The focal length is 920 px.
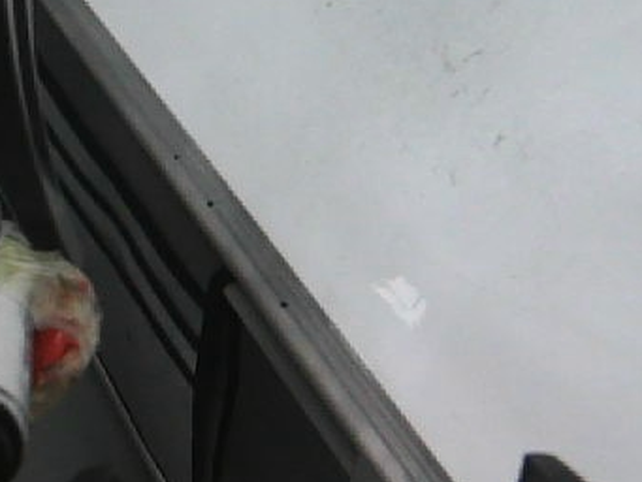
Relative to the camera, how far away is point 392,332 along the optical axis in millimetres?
324

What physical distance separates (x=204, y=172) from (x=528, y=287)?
156mm

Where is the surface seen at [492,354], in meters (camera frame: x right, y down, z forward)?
(0.057, 0.038, 0.303)

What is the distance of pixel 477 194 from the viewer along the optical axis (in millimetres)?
324

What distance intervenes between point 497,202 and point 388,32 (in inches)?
3.57

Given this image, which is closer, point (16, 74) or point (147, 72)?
point (16, 74)

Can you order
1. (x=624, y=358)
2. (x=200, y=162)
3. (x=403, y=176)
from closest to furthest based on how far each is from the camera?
(x=624, y=358) < (x=403, y=176) < (x=200, y=162)

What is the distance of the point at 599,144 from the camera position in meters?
0.306

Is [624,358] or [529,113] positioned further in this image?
[529,113]

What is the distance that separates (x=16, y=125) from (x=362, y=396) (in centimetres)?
16.7

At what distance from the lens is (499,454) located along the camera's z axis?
291 millimetres

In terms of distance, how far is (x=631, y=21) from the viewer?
0.315m

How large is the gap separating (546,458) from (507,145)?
22.5 centimetres

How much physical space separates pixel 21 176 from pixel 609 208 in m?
0.186

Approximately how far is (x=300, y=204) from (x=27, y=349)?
20.1 cm

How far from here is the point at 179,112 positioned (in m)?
0.416

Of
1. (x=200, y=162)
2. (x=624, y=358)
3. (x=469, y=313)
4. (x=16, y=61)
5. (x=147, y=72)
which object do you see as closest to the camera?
(x=16, y=61)

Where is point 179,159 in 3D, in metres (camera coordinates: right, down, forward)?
(-0.062, -0.036, 0.404)

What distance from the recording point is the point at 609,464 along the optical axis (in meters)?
0.273

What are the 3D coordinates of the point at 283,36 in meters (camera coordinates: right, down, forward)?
(-0.016, -0.087, 0.397)

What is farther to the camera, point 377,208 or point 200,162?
point 200,162

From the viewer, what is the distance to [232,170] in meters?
0.388

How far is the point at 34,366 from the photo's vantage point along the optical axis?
180mm
